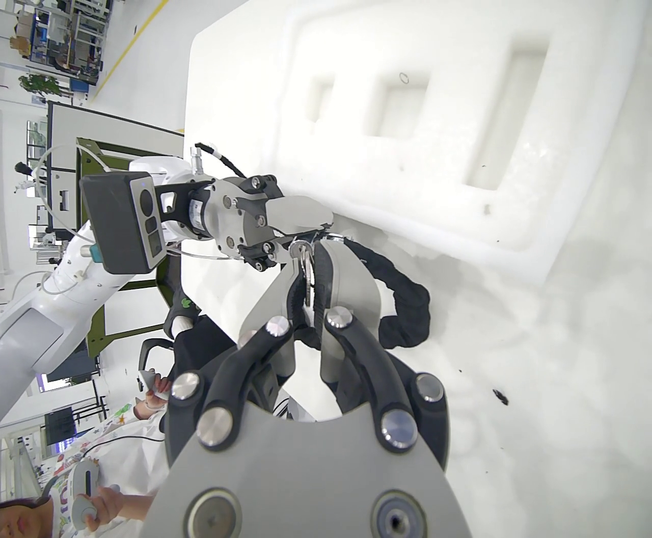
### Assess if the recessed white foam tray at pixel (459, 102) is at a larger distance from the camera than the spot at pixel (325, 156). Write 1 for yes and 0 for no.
0

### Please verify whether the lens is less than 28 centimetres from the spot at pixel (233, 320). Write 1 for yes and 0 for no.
0

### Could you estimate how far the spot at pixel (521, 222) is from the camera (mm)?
Roughly 148 millimetres

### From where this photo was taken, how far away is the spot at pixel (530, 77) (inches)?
Roughly 5.5 inches

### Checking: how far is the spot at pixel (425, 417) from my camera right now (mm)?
Roughly 63 millimetres

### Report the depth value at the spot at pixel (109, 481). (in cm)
Roughly 64.7 centimetres

